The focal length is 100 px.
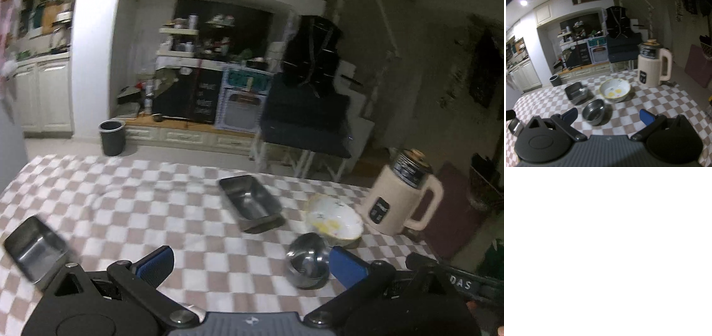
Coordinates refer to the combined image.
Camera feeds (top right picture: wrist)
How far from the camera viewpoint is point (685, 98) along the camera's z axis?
36.5cm

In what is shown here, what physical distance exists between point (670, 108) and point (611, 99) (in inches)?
10.40

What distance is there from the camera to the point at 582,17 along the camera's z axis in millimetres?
1701

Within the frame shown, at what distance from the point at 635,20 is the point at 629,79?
1709 mm

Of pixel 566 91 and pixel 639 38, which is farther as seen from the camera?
pixel 639 38

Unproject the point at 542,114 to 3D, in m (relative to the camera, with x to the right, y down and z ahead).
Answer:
(-0.369, 0.148, 0.418)

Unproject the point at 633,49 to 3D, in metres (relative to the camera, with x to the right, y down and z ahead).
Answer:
(0.509, -0.798, 1.870)

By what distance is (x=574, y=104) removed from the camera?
45.2 cm

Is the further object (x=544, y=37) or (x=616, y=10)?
(x=544, y=37)

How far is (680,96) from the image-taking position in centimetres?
38.5

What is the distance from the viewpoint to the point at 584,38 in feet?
5.841

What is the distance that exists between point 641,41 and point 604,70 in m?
1.071

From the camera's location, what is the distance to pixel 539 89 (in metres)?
2.032

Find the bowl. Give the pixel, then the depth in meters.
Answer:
(594, 112), 0.379 meters

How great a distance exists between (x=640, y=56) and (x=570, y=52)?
1824mm

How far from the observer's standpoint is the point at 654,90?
0.450 m

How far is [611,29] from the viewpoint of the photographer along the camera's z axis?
5.262ft

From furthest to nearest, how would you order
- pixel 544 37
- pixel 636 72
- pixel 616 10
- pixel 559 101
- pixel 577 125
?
pixel 544 37, pixel 616 10, pixel 636 72, pixel 559 101, pixel 577 125
